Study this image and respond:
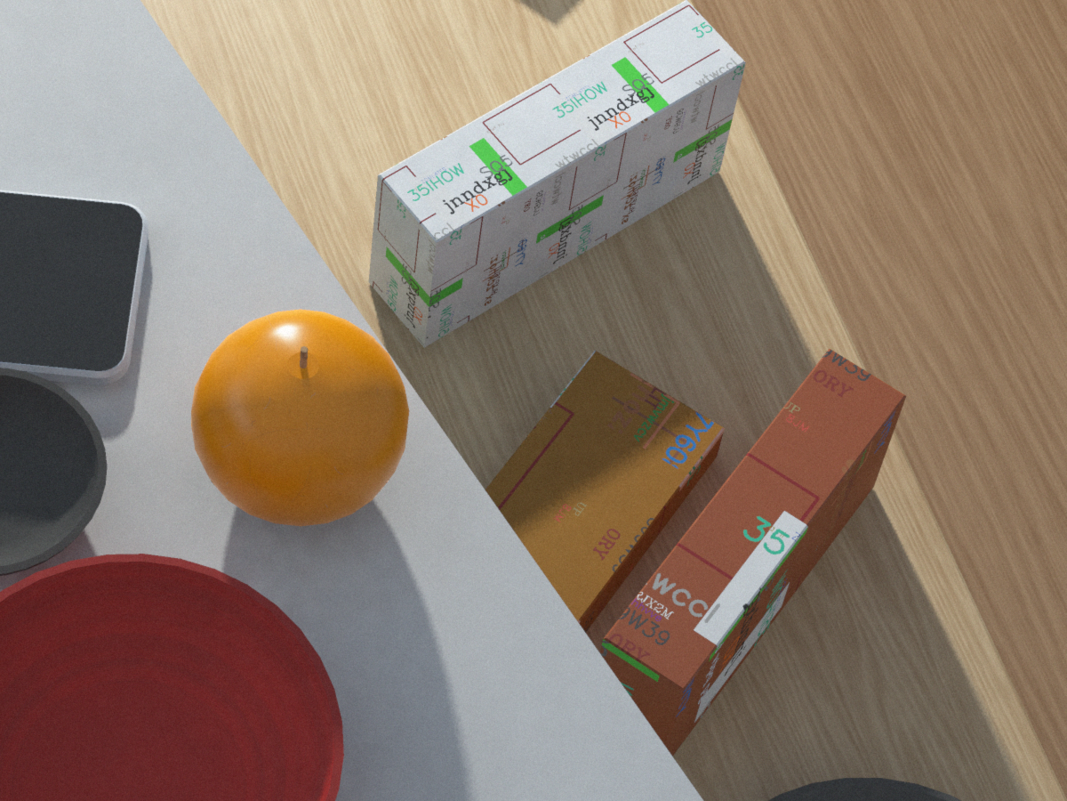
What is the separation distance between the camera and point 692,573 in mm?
1345

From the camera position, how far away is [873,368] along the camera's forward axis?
93.29 inches

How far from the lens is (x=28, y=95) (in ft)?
4.118

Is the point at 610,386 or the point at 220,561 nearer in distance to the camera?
the point at 220,561

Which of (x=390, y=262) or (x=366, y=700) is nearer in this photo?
(x=366, y=700)

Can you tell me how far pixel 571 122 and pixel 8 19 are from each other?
11.08 inches

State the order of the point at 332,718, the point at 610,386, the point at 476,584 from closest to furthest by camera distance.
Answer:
1. the point at 332,718
2. the point at 476,584
3. the point at 610,386

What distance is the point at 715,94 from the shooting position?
58.27 inches

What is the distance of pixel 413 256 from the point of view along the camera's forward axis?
4.720ft

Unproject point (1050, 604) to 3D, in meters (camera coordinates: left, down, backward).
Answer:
(-0.356, 0.140, -2.282)

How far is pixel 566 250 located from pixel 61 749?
465 mm

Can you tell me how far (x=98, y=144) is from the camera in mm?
1247

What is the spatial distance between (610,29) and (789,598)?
1.030ft

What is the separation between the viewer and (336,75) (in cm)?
155.7

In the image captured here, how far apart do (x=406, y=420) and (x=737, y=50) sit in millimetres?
1399

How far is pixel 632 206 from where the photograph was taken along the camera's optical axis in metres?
1.513

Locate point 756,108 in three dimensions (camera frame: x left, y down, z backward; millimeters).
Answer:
(-167, -219, -2480)
